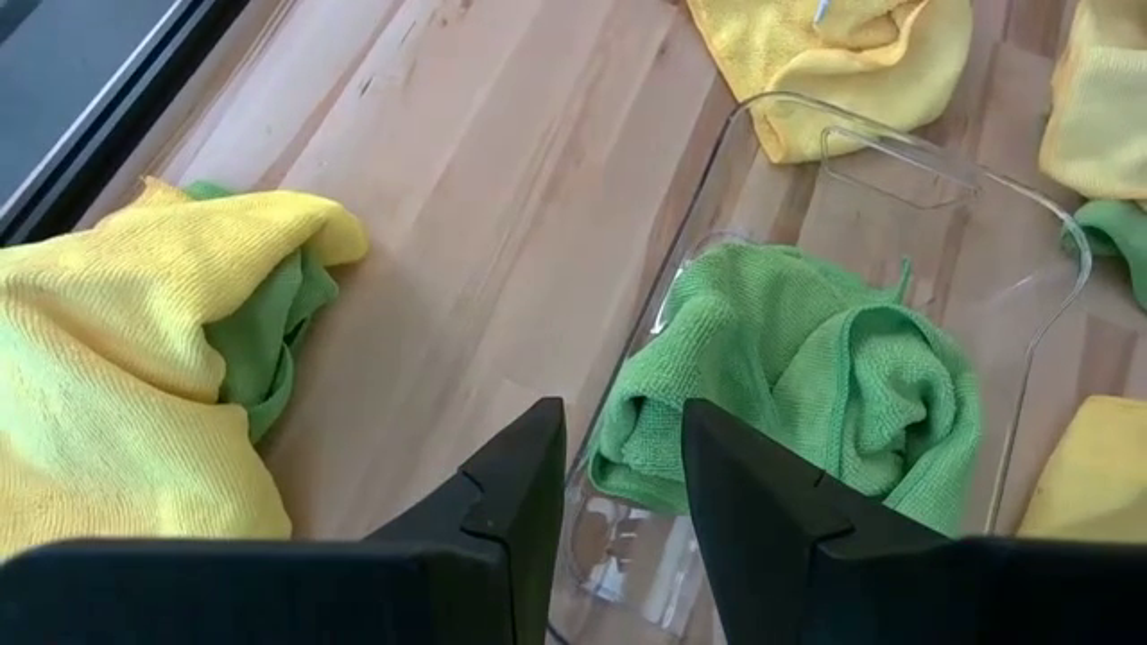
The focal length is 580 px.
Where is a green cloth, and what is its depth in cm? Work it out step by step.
Location: (785, 343)
Opposite edges: (620, 371), (979, 398)
Apparent size = √((979 − 620)² + (398 − 371)²) = 360 px
True size ≈ 15.6 cm
Depth = focal length × true size / apparent size = 580 × 15.6 / 360 = 25.1 cm
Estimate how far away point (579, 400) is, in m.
0.328
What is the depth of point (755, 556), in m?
0.075
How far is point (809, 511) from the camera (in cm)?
6.6
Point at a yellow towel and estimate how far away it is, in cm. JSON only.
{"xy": [129, 459], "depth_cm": 24.4}
